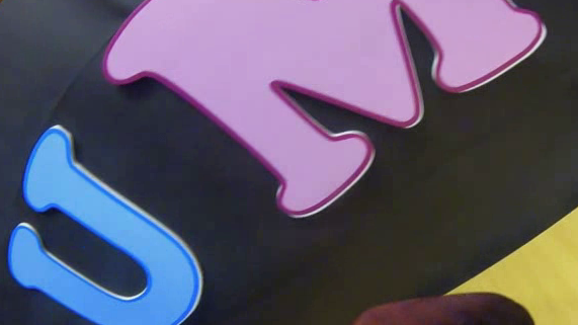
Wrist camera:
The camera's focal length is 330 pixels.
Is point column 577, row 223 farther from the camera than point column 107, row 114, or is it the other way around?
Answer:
I'd go with point column 577, row 223.
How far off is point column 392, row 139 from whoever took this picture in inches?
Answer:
Depth: 12.7 inches.
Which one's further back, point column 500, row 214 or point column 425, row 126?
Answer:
Looks like point column 500, row 214.
